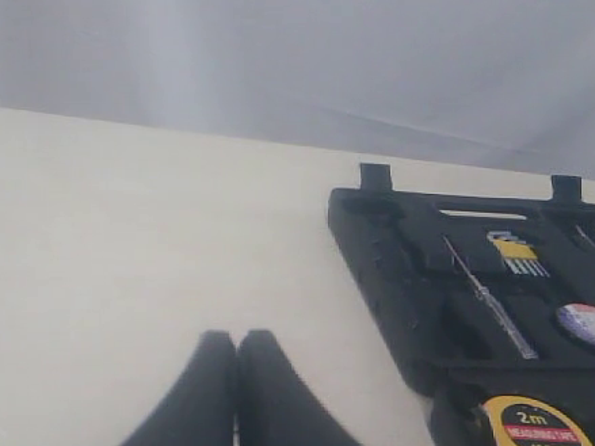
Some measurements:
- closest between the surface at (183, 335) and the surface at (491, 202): the surface at (183, 335)
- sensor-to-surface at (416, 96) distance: 105.9 cm
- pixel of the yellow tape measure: (542, 441)
